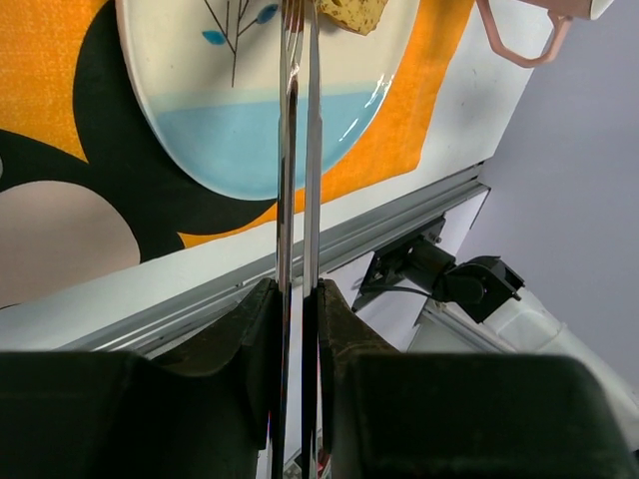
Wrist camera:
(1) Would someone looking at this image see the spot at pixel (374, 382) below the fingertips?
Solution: Yes.
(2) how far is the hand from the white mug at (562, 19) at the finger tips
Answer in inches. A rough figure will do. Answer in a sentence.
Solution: Measured from the fingertips, the white mug at (562, 19) is 10 in away.
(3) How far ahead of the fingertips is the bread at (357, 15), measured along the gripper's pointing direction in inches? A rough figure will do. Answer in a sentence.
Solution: For the fingertips to be even with the bread at (357, 15), the arm must advance 6 in.
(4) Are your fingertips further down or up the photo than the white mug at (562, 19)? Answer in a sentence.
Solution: In the photo, the fingertips appear further down.
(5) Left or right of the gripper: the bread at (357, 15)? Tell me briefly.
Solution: Measured against the claw, the bread at (357, 15) lies right.
